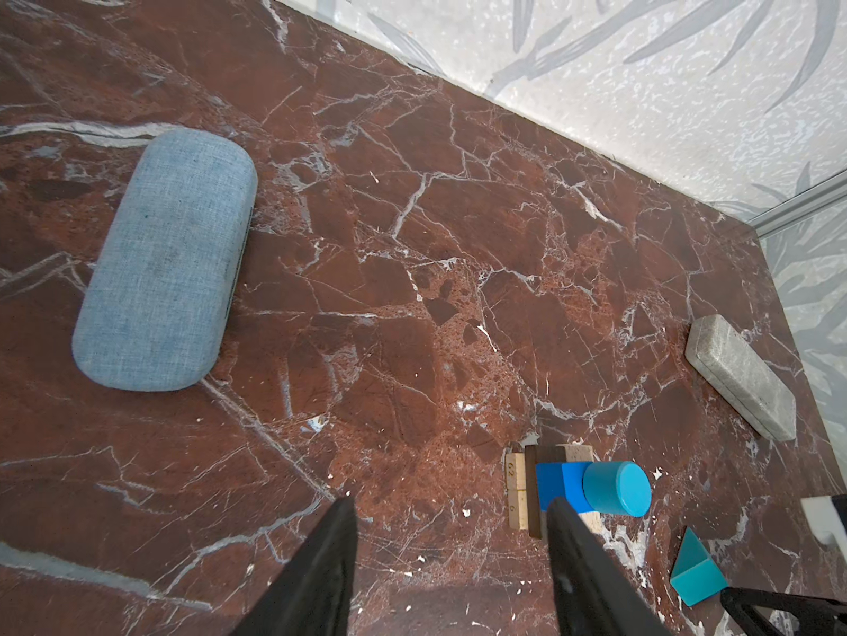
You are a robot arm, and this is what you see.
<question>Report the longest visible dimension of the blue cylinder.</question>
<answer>approx. 4.1 cm</answer>
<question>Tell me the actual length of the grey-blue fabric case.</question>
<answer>approx. 15.6 cm</answer>
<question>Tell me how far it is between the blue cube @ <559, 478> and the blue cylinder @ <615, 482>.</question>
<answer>approx. 3.7 cm</answer>
